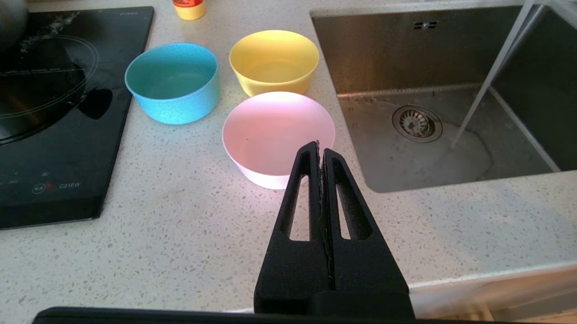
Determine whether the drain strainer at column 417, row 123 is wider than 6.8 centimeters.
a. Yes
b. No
a.
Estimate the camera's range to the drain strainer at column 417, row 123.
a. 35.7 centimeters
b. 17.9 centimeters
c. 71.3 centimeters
c.
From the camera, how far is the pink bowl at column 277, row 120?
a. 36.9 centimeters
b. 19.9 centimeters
a.
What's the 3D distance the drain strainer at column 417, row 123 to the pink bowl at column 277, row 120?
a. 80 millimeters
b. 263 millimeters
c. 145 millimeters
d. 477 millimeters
d.
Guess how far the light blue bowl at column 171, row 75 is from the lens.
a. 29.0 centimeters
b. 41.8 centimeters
b.
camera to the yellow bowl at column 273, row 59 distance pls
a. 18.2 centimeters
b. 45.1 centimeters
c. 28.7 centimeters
b.
